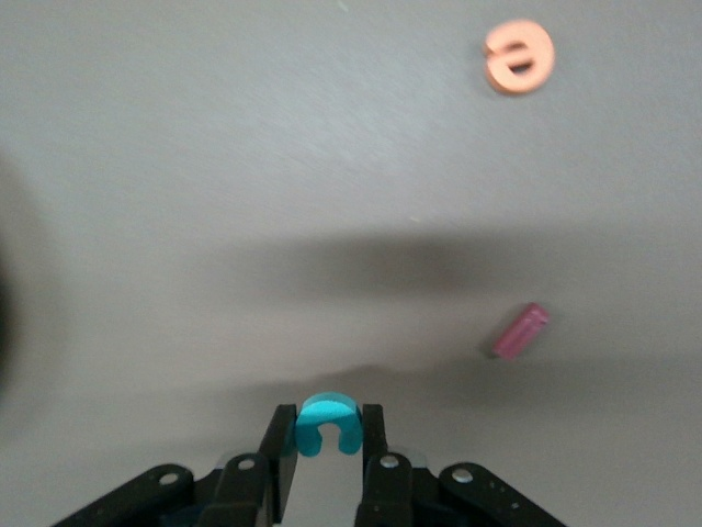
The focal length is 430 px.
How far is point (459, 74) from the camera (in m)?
0.174
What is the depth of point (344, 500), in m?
0.215
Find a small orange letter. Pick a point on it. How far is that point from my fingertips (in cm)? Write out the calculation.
Where the fingertips would meet: at (327, 429), depth: about 16.4 cm
Small orange letter: at (520, 52), depth: about 16.5 cm
Ahead = object depth - fingertip depth = 16.5 - 16.4 = 0.1 cm
Right of the fingertips: about 7.5 cm
Down from the fingertips: about -14.7 cm
Distance = sqrt(ahead^2 + right^2 + down^2) = sqrt(0.1^2 + 7.5^2 + (-14.7)^2) = 16.5 cm
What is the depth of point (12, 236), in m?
0.202
